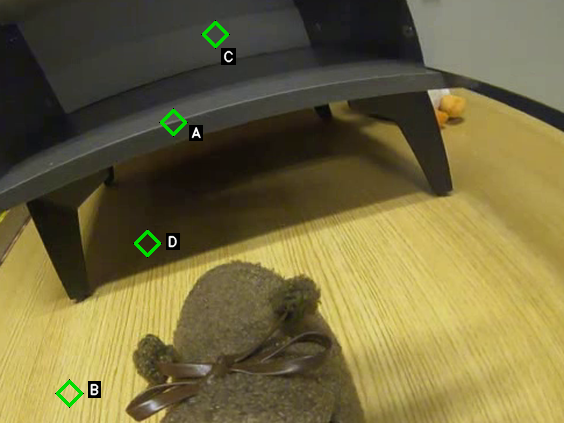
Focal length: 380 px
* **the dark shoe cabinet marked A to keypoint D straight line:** 6.6 inches
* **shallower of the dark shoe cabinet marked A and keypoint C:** the dark shoe cabinet marked A
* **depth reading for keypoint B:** 7.6 inches
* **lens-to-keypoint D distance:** 13.5 inches
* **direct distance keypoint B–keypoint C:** 20.7 inches
